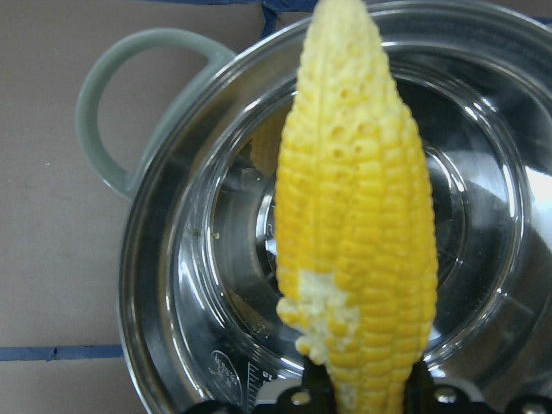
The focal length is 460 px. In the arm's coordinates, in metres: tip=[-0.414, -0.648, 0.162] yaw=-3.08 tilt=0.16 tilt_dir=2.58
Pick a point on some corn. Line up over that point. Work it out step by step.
Corn: pixel (356, 236)
Going straight down, the gripper lands at: (358, 358)
Error right in the image ≈ -0.006 m
Error up in the image ≈ 0.051 m
Image right, in the arm's axes = (cos(yaw), sin(yaw)) = (cos(-3.08), sin(-3.08)) = (-0.998, -0.062)
Image up, in the arm's axes = (-sin(yaw), cos(yaw)) = (0.062, -0.998)
Move = error right × image right + error up × image up = -0.006 × (-0.998, -0.062) + 0.051 × (0.062, -0.998) = (0.009, -0.051) m
Target = tip + move = (-0.414, -0.648) + (0.009, -0.051) = (-0.405, -0.699) m
Length of the move = √(0.009² + (-0.051)²) = 0.052 m
Lined up before moving (within 0.02 m)? 0.052 ≥ 0.02, so no
